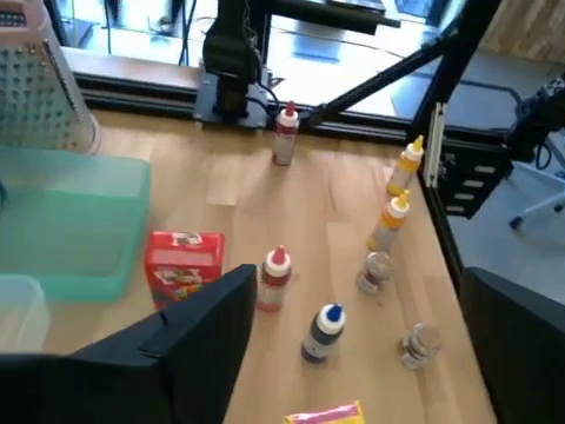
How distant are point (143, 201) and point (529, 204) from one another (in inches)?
82.54

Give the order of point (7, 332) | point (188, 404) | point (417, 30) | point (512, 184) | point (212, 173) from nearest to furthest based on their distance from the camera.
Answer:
1. point (188, 404)
2. point (7, 332)
3. point (212, 173)
4. point (512, 184)
5. point (417, 30)

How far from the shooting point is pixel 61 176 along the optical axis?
0.554 m

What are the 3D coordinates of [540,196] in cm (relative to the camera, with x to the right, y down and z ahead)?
(146.7, -9.1, 201.0)

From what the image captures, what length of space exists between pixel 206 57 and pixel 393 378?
0.529 metres

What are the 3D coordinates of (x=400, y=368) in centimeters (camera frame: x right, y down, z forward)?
(14.8, 19.5, 46.0)

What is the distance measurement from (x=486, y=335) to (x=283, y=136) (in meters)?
0.557

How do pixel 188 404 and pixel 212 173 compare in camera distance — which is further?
pixel 212 173

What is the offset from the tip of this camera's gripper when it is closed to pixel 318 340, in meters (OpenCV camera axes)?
(0.018, 0.118, 0.299)

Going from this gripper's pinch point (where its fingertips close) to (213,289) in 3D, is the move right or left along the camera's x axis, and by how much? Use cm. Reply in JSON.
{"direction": "left", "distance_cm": 3.7}

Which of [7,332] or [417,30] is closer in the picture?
[7,332]

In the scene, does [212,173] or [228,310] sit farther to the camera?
[212,173]

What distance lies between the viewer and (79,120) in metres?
0.579

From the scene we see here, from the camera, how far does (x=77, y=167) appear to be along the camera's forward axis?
0.546 metres

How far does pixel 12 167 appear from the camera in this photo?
1.783 feet

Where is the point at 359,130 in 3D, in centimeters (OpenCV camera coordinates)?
(15.4, -16.1, 74.2)

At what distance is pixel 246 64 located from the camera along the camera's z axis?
60.3 cm

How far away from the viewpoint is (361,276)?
0.516m

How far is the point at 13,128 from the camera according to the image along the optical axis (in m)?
0.542

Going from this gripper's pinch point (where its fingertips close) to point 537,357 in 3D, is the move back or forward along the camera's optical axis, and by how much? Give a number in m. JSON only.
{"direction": "back", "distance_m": 0.039}

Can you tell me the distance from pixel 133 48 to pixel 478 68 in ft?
8.266

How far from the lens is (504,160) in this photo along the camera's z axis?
0.764 metres

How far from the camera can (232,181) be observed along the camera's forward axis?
2.044 feet

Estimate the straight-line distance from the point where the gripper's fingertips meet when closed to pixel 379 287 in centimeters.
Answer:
42.5

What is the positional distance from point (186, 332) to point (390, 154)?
71.2 centimetres

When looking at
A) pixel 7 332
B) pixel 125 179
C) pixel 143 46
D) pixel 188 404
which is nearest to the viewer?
pixel 188 404

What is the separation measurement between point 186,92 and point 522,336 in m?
0.744
